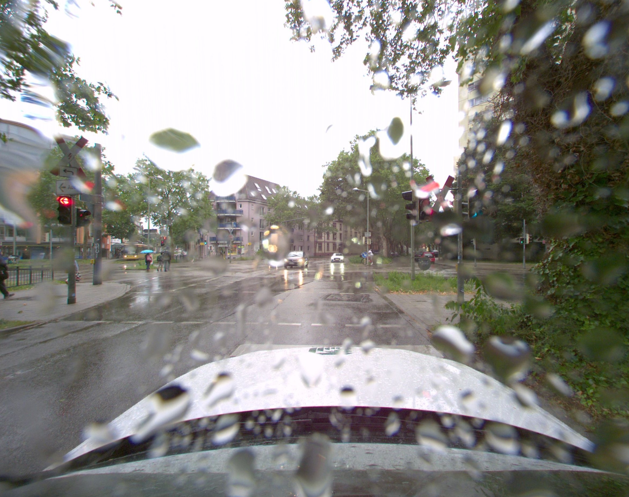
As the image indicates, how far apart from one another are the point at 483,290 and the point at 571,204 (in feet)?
73.2

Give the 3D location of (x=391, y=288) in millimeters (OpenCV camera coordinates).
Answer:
(2817, 1456, 9349)

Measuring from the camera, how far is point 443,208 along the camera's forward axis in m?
6.88

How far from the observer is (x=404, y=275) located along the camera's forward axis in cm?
1149

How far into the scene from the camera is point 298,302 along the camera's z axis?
24.6 feet

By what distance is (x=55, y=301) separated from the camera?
28.6ft

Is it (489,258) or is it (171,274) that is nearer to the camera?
(489,258)

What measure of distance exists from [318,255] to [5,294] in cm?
6013

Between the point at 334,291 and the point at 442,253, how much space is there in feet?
136

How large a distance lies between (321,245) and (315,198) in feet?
54.9

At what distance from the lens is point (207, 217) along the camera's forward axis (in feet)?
126

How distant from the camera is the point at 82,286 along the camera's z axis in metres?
12.9

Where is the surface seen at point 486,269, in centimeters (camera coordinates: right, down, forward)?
(442, 53, 643)

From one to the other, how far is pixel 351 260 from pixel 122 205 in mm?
28561

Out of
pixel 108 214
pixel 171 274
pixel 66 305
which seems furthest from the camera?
pixel 171 274

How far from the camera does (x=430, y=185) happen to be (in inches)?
272

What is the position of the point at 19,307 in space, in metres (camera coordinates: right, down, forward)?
(-8.20, 1.64, 7.64)

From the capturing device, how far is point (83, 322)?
5.89 m

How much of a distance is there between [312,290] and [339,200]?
25.8 metres

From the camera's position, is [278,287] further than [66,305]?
Yes

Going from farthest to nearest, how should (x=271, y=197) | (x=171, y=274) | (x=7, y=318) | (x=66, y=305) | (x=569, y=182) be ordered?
(x=271, y=197), (x=569, y=182), (x=171, y=274), (x=66, y=305), (x=7, y=318)

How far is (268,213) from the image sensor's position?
53.2 m
